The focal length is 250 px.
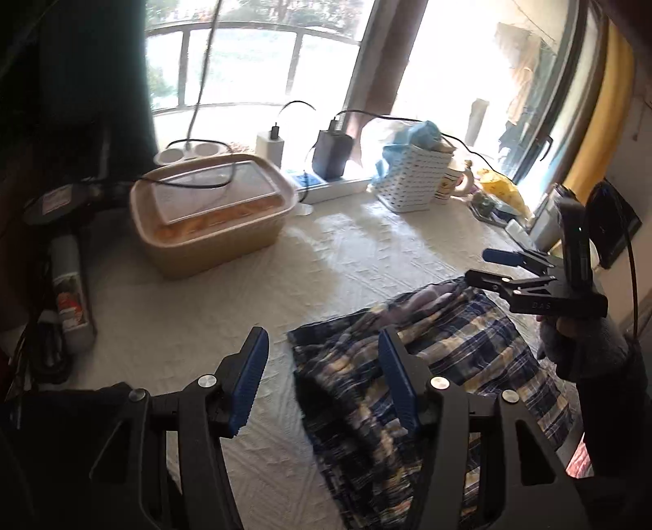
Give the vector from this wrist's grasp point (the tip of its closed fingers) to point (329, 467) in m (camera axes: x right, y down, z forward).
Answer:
(0.005, 0.109, 0.009)

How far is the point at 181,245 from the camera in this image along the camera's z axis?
0.175m

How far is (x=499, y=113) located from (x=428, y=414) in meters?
2.024

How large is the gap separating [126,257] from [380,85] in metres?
0.453

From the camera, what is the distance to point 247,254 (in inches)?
10.19

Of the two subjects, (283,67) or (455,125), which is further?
(455,125)

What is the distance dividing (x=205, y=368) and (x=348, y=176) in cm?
32.7

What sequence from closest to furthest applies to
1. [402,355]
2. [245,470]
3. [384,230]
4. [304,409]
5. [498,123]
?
1. [402,355]
2. [245,470]
3. [304,409]
4. [384,230]
5. [498,123]

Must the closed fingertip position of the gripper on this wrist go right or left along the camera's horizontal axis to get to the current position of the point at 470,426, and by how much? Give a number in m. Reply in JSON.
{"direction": "right", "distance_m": 0.048}

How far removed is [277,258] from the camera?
0.876 feet

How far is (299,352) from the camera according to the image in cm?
19.5

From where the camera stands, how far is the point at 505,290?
192 millimetres

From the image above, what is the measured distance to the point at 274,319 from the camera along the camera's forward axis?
0.219 metres

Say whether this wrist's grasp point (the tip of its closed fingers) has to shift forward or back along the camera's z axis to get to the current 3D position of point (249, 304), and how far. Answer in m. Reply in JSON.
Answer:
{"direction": "forward", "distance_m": 0.091}

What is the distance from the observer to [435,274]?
12.10 inches

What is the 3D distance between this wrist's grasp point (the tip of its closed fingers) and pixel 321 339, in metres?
0.076

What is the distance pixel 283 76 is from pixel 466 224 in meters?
1.687

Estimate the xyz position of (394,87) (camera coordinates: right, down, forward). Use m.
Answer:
(0.126, -0.322, 0.343)

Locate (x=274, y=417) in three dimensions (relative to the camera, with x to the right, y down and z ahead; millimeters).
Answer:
(-36, 111, 162)

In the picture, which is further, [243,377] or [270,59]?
[270,59]

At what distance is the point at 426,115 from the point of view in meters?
1.779

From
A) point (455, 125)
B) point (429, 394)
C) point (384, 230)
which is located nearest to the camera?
point (429, 394)

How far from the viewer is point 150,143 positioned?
0.702 feet

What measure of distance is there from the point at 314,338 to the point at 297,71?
1882mm

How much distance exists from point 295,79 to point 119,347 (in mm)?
1909

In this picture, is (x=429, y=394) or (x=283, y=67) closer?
(x=429, y=394)

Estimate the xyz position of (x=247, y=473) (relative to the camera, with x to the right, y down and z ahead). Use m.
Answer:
(-0.053, 0.145, 0.127)
